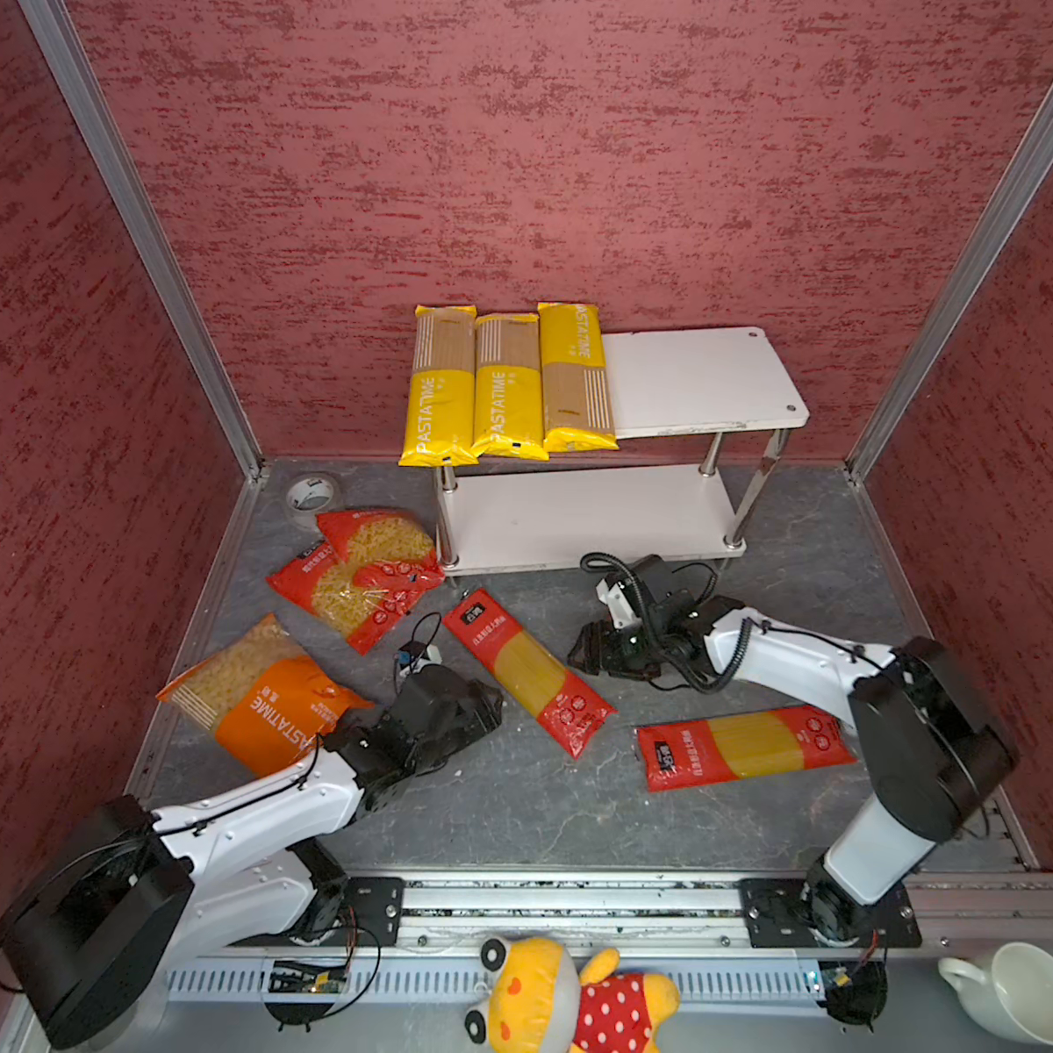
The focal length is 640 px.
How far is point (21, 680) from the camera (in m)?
0.701
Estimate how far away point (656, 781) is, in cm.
83.7
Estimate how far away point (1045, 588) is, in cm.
82.8
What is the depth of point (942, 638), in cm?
103.3
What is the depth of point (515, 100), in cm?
77.8
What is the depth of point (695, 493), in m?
1.135
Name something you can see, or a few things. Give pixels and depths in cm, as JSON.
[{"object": "white ceramic cup", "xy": [1025, 993], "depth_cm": 69.0}, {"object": "yellow plush toy", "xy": [536, 996], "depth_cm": 64.2}, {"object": "aluminium base rail", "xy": [397, 979], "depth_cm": 71.5}]
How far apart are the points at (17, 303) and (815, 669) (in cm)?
89.8
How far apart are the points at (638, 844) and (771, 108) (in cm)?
94.0
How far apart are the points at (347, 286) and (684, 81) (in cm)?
53.9
